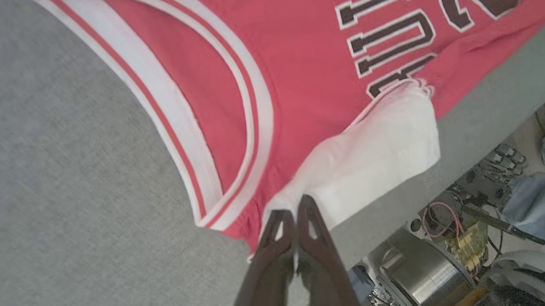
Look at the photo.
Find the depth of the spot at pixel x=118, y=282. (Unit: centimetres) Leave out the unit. 18.9
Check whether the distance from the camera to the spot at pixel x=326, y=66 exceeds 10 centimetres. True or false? True.
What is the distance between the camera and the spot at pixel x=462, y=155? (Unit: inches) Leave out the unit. 10.0
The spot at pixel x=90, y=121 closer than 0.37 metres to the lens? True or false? True.
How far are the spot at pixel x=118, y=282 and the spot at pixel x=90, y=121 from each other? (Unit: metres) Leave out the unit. 0.109
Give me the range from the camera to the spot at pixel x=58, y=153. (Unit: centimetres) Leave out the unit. 16.3
